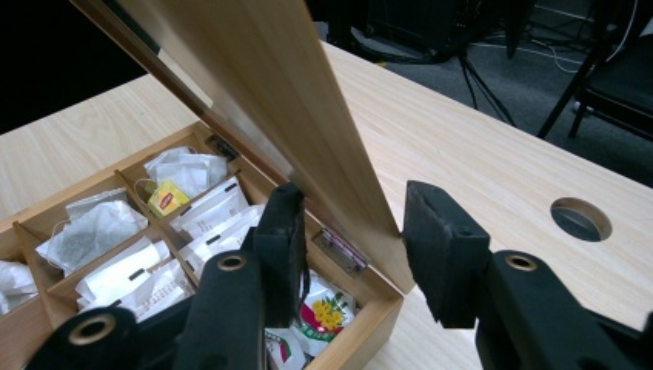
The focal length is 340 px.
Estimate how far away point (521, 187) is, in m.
0.335
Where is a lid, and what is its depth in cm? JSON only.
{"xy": [241, 45], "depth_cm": 4.5}
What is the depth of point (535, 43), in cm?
177.8
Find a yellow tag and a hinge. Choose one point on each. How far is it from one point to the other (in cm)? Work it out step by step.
Yellow tag: at (168, 198), depth: about 25.7 cm
Hinge: at (345, 256), depth: about 20.7 cm
Gap across the image: about 13.8 cm
Depth gap = 25.7 - 20.7 = 5.0 cm
Straight-line distance = sqrt(gap across the image^2 + depth gap^2) = sqrt(13.8^2 + 5.0^2) = 14.7 cm
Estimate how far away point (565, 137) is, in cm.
125.8
